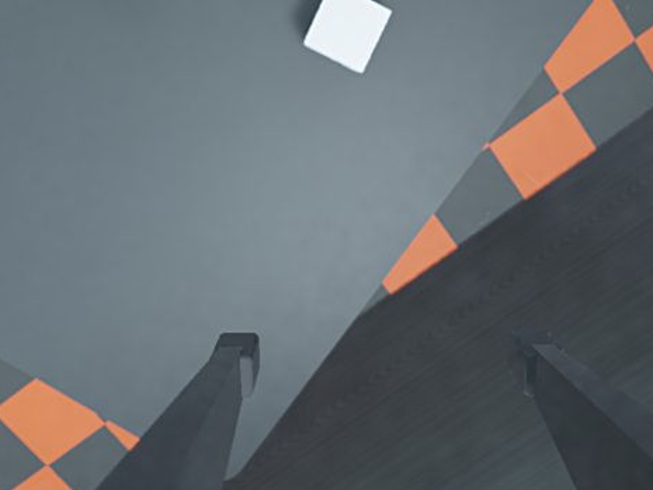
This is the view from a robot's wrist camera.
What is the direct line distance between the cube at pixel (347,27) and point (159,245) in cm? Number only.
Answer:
17.1
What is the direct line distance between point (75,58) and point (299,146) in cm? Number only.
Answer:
13.6
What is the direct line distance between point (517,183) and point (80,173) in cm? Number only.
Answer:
26.1
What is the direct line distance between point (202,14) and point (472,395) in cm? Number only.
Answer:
43.8
